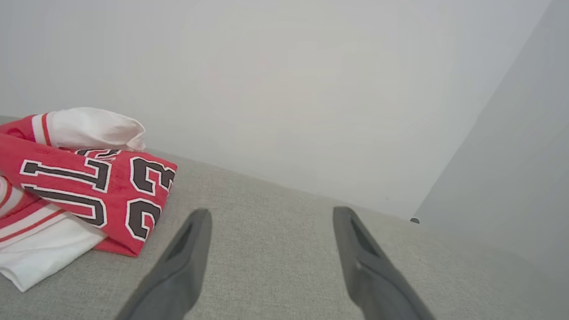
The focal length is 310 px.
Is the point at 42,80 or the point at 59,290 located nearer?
the point at 59,290

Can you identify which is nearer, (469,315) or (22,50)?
(469,315)

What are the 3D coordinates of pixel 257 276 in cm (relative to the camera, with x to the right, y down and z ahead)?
(-2.6, 11.5, 29.0)

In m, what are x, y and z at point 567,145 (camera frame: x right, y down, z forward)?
(0.793, -0.043, 0.836)

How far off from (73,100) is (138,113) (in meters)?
0.13

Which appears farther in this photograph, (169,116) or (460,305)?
(169,116)

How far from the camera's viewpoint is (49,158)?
0.25 meters

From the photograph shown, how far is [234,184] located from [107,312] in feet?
0.85

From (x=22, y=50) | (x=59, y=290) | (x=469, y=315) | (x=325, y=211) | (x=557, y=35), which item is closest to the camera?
(x=59, y=290)

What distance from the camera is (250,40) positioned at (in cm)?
62.2

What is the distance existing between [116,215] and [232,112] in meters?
0.45

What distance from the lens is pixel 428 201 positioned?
0.90m

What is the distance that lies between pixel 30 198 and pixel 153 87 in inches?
17.59

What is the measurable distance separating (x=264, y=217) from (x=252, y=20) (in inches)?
16.12

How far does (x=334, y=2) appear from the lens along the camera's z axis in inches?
23.89

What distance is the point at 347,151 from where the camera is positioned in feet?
2.42

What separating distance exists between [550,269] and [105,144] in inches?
55.95

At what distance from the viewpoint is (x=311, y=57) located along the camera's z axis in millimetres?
645

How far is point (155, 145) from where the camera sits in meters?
0.69

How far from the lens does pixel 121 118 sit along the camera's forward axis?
1.033 feet

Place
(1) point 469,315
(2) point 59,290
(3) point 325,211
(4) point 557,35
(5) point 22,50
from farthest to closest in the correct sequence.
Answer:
(4) point 557,35 > (5) point 22,50 > (3) point 325,211 > (1) point 469,315 > (2) point 59,290

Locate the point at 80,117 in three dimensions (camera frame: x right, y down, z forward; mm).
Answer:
(-209, -44, 307)

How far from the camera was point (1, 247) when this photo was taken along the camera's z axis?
0.715 feet
